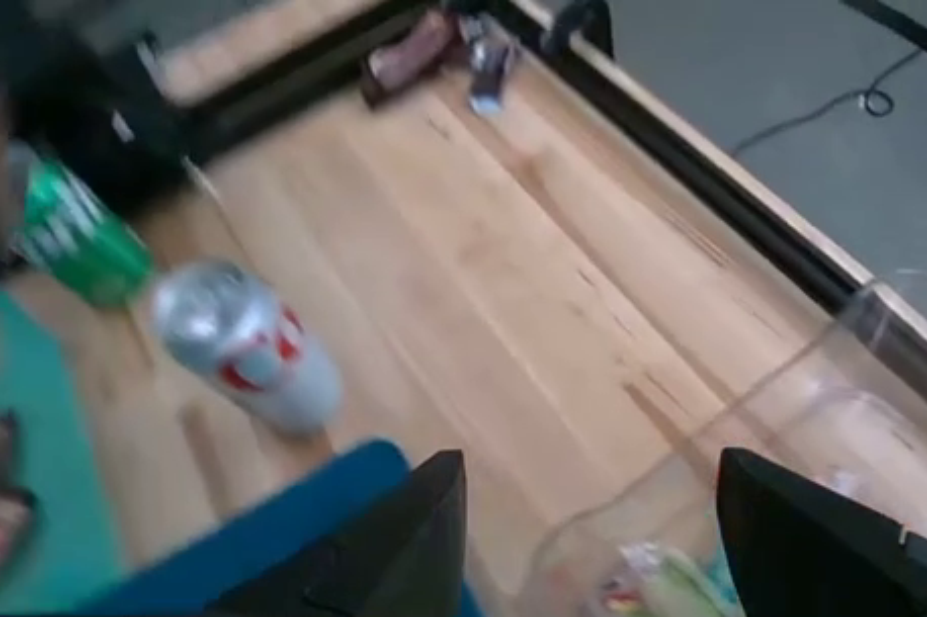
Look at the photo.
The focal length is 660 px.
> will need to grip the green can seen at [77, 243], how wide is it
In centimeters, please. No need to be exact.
6 centimeters.
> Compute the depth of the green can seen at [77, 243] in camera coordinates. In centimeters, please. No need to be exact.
46 centimeters.
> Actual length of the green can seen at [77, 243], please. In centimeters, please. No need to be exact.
10 centimeters.
